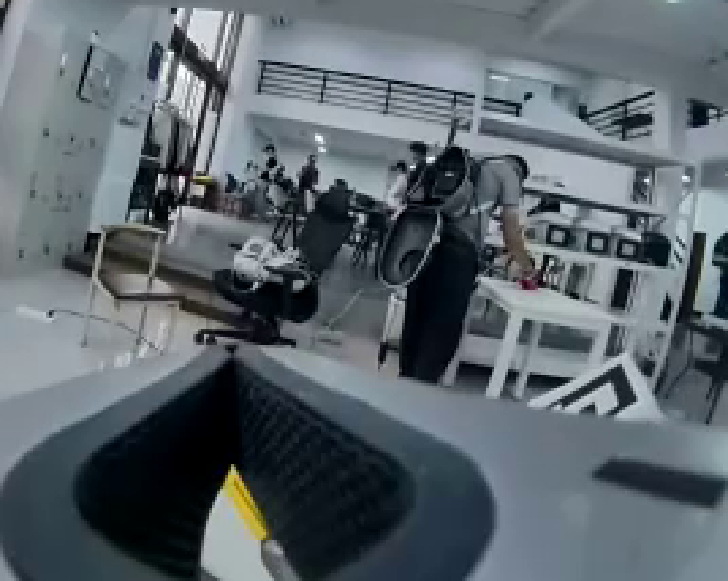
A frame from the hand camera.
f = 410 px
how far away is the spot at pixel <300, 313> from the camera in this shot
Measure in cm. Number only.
245.9
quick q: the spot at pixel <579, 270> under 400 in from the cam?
Yes
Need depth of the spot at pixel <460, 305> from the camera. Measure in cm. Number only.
237.3
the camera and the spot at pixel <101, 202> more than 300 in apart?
No
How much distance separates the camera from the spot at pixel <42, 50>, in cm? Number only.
183.4
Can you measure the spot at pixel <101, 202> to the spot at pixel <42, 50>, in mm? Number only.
1498
